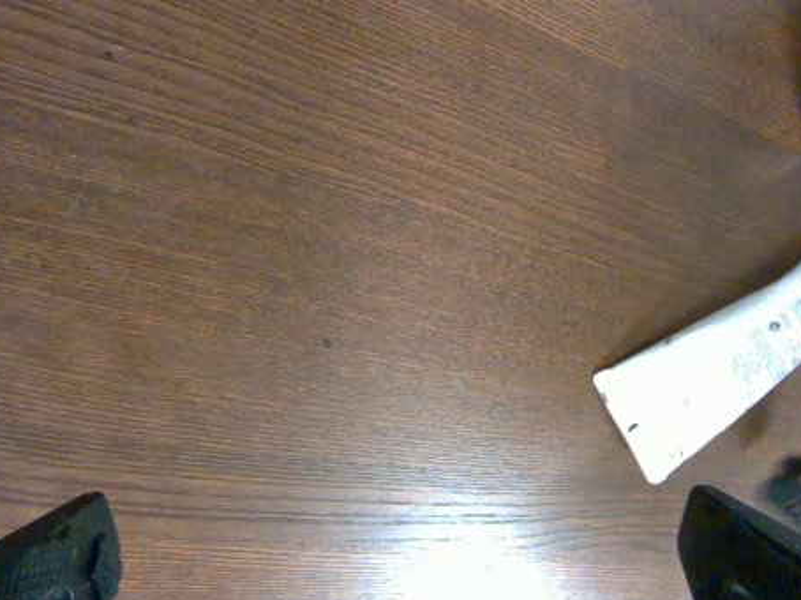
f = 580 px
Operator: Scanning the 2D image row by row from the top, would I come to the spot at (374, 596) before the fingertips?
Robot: no
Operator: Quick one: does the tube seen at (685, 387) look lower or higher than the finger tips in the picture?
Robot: higher
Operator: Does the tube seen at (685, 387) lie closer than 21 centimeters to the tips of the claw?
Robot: no
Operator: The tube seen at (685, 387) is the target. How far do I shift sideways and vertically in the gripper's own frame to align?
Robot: right by 17.1 centimeters, down by 11.7 centimeters
